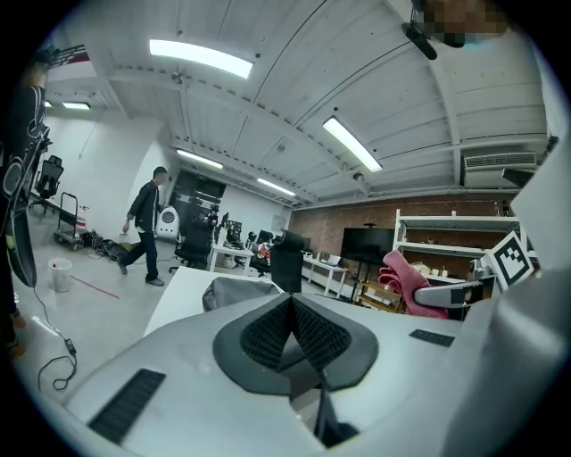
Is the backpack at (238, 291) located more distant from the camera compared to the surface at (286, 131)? No
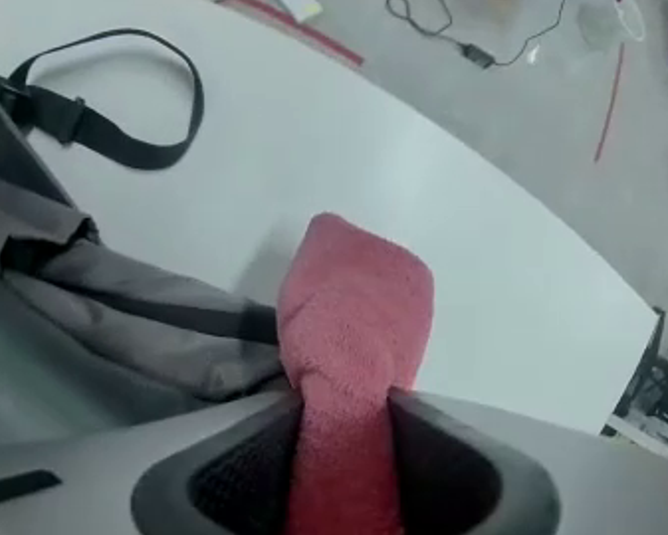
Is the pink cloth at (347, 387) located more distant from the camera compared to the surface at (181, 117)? No
